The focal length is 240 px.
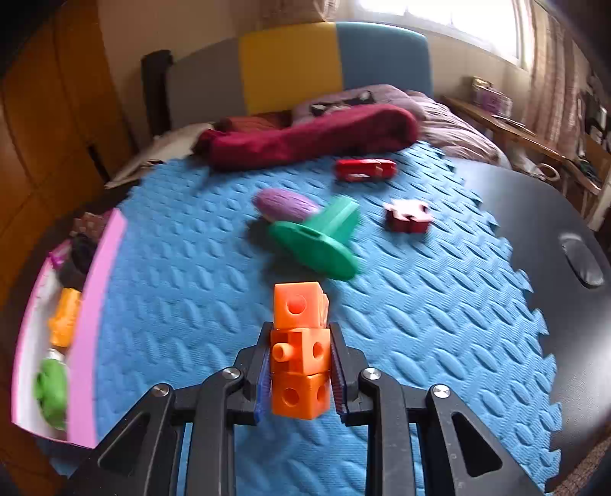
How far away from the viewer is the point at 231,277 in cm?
18.8

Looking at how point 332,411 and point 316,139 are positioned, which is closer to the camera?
point 332,411

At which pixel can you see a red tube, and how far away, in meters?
(365, 169), 0.243 meters

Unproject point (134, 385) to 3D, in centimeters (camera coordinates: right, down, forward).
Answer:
(-12.8, 9.2, 12.9)

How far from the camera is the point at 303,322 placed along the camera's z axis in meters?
0.096

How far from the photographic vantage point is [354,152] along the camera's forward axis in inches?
11.94

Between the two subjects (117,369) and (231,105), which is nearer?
(117,369)

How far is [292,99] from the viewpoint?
0.729 m

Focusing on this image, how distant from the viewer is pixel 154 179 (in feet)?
1.187

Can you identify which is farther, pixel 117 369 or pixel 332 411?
pixel 117 369

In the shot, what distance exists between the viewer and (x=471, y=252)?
179mm

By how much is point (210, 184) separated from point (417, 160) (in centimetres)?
30.6

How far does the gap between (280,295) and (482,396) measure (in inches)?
5.89

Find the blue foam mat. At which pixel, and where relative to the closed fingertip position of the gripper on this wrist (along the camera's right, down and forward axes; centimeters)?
[191,290], offset (-9.3, -1.6, 5.4)

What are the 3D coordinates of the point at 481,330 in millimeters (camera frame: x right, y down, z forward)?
(135, 48, 132)

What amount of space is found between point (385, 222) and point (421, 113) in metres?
0.432

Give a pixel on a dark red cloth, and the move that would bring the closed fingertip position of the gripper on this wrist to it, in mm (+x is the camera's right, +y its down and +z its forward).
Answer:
(306,137), offset (7, -214, 161)

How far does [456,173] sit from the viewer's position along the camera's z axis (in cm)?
27.3

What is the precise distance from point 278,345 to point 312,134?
29.2cm

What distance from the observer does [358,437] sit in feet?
0.342
